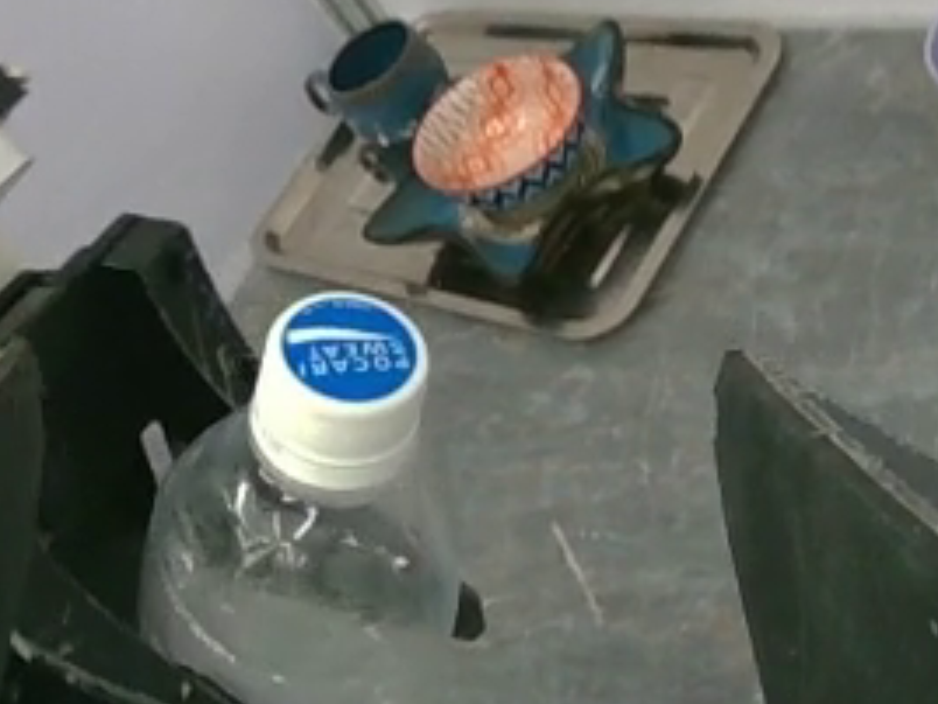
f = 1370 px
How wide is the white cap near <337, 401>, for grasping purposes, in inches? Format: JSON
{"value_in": 1.2}
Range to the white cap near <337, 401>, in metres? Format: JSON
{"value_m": 0.237}
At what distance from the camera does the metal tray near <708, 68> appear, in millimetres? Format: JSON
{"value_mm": 902}
